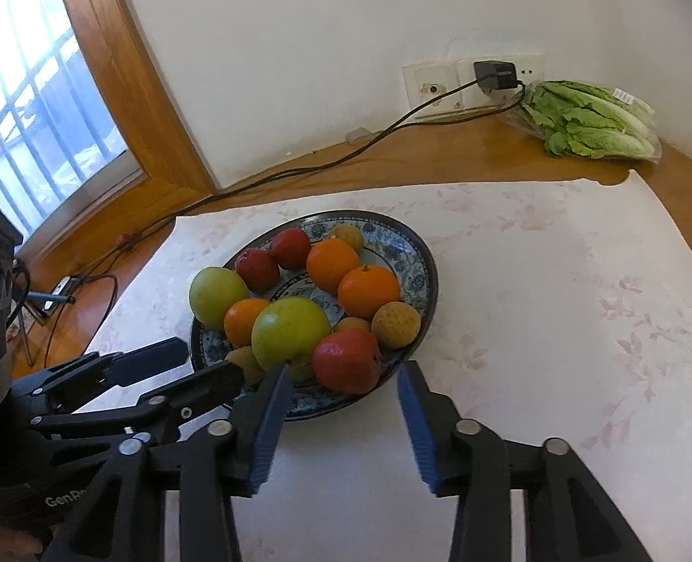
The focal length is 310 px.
[request] Range to the point at <93, 262>?
[reply] 46.3 centimeters.
[request] Depth to the point at <375, 357>, please.
[reply] 13.5 centimeters.
[request] Verify: the point at <248, 384> has smaller depth from the camera than the point at <396, 226>.
[reply] Yep.
[request] Where along the depth axis is the point at <558, 198>, counting from the camera?
[reply] 22.2 centimeters.
[request] Judging by depth only, is the point at <444, 308> nearer to the viewer than the point at <398, 419>?
[reply] Nope.
[request] Judging from the image, how far is the point at <396, 226> from the point at <93, 262>?
[reply] 59.1 centimeters.
